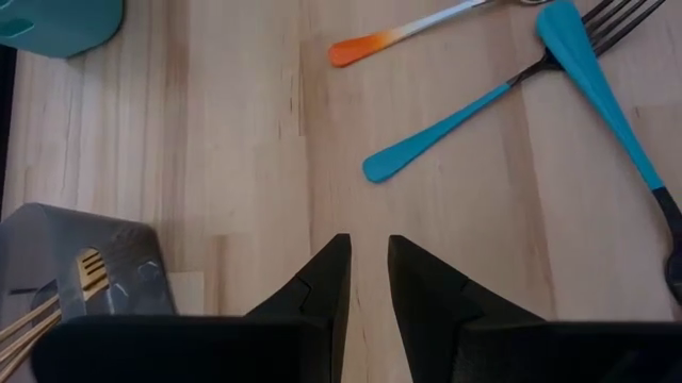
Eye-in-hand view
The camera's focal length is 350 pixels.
Q1. As pictured, are the gripper fingers to the right or the left of the blue-handled fork near 385,164?
A1. left

Q2. Moving the orange-handled fork near 352,49 toward the blue-handled fork near 385,164: up or down, as seen in the picture?
A2. down

